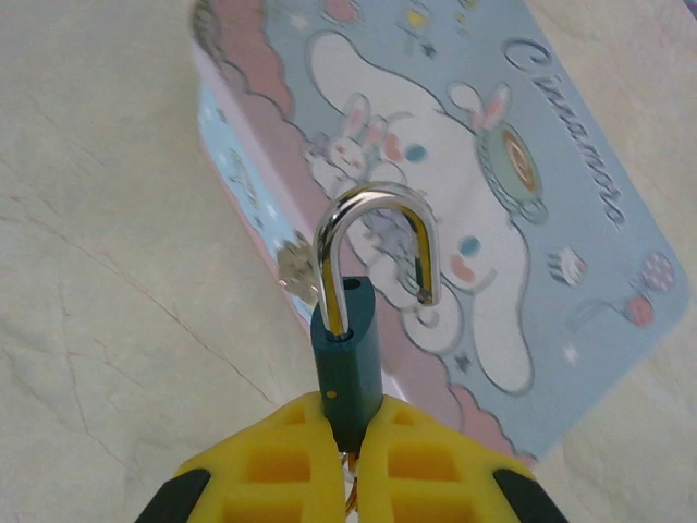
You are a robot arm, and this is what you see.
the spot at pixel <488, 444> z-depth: 5.0 in.
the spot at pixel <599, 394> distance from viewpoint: 5.6 in.
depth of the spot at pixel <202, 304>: 7.0 in.
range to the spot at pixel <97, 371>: 6.4 in.
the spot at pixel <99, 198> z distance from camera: 6.9 in.
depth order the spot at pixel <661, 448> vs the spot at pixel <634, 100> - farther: The spot at pixel <634, 100>.
